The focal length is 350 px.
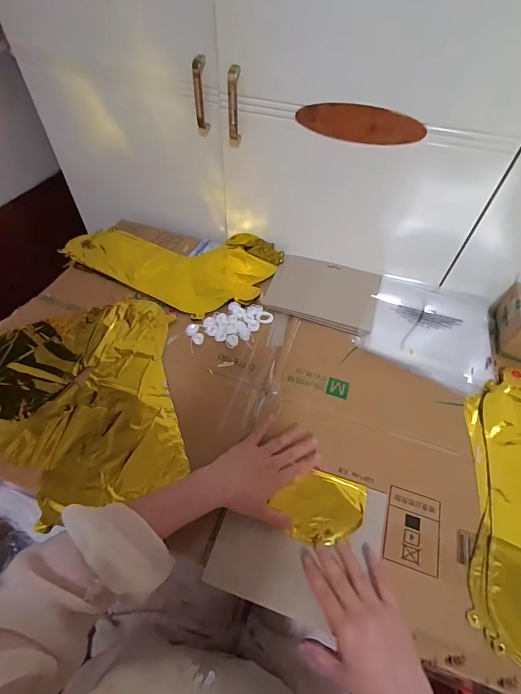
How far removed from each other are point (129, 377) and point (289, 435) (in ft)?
0.865

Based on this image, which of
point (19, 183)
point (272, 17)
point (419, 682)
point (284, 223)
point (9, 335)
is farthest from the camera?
point (19, 183)

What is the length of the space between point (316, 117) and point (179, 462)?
0.564 metres

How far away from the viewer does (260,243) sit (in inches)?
29.28

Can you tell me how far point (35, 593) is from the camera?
0.979ft

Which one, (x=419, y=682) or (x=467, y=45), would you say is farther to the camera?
(x=467, y=45)

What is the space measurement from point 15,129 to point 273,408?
1163mm

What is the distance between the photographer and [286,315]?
0.647 m

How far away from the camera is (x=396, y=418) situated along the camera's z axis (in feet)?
1.741

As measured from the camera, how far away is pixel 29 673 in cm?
25.0

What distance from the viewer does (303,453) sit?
477mm

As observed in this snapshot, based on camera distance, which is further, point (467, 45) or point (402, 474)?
point (467, 45)

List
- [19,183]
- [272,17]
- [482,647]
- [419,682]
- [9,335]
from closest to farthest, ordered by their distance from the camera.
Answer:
[419,682] < [482,647] < [272,17] < [9,335] < [19,183]

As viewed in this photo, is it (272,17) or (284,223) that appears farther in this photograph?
(284,223)

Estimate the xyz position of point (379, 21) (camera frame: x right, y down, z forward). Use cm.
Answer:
(18.8, -51.5, 55.2)

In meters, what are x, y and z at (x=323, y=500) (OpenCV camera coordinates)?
(0.082, 0.198, 0.449)

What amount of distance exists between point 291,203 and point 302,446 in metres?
0.470

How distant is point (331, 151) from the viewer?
0.610 metres

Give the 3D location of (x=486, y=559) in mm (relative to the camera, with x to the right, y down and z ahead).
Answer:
(275, 258, 423)

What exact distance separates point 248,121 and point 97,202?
553mm

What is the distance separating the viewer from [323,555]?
405 mm

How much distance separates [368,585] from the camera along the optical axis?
37.8 cm

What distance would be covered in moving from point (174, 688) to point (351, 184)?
0.731 metres
